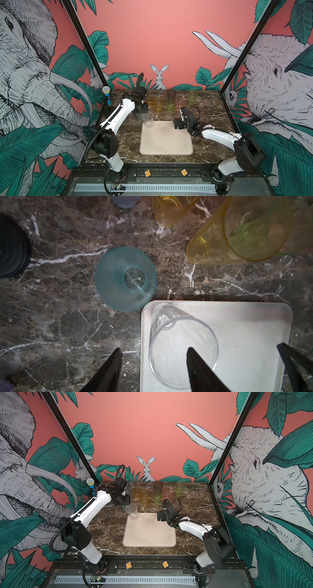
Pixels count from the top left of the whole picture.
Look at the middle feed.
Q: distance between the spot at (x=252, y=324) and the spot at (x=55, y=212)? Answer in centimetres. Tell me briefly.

Roughly 52.4 cm in a straight line.

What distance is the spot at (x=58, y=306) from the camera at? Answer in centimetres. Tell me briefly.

About 25.1 cm.

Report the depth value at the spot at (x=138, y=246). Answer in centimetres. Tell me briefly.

Around 25.1 cm.

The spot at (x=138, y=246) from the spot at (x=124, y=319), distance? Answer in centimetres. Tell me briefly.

Around 16.4 cm, point to point.

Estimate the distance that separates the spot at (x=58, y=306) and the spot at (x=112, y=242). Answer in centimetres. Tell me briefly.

Somewhere around 18.4 cm.

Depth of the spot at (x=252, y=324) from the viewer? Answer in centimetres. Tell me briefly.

Depth: 28.5 cm.

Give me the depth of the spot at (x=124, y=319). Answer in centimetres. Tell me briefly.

Around 26.5 cm.

